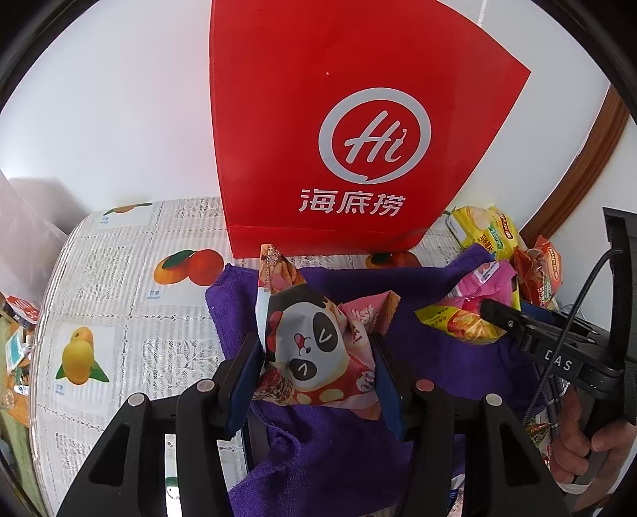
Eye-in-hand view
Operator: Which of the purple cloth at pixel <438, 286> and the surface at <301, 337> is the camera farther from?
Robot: purple cloth at pixel <438, 286>
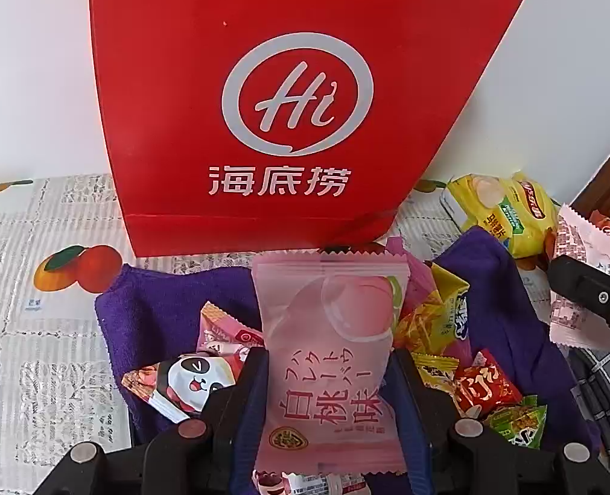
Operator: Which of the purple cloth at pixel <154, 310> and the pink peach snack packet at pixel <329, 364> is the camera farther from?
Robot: purple cloth
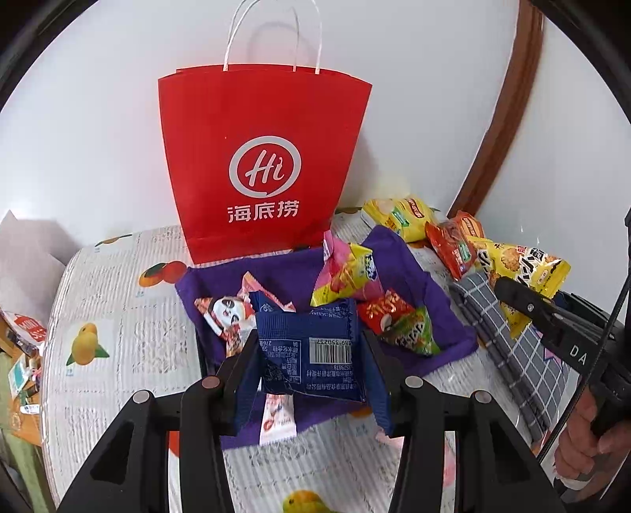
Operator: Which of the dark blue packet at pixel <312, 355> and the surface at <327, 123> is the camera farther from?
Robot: surface at <327, 123>
